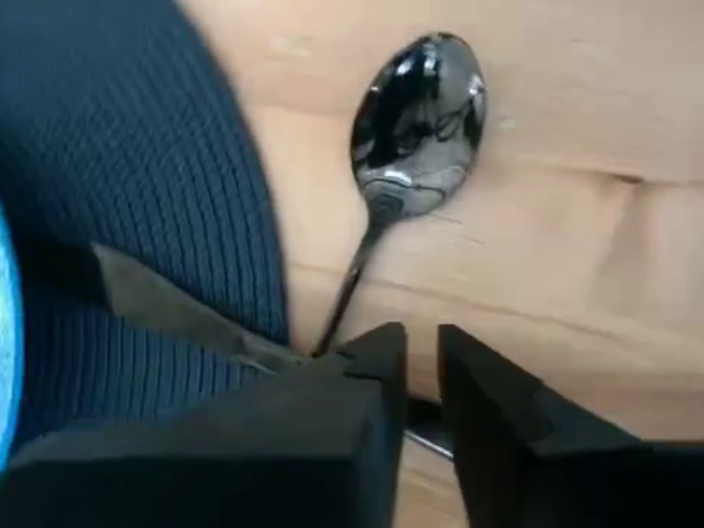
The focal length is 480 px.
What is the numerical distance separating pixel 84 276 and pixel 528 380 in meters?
0.156

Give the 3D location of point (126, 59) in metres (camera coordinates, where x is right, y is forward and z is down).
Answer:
(-0.079, 0.172, -0.072)

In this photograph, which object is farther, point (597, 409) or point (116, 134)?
point (116, 134)

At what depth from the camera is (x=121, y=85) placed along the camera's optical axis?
0.564ft

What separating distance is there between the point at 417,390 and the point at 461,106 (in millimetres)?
90

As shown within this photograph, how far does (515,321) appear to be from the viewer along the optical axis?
0.487ft

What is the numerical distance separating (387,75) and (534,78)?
47 millimetres

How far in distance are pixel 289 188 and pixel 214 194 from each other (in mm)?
26

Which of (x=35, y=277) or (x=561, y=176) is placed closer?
(x=561, y=176)

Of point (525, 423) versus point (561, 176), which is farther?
point (561, 176)

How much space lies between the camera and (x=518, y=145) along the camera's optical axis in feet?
0.491

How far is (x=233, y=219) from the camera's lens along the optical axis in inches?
6.45

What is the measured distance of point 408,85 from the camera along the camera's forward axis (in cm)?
14.3

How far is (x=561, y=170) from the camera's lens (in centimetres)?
14.7

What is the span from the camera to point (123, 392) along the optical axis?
168 millimetres

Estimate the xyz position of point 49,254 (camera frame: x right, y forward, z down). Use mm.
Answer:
(-106, 174, -3)

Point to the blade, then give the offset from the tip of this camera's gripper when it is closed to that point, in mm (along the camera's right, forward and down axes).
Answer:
[165,305], offset (-80, 57, -5)

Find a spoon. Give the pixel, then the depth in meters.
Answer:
[417,96], 0.143 meters

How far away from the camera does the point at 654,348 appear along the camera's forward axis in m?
0.140
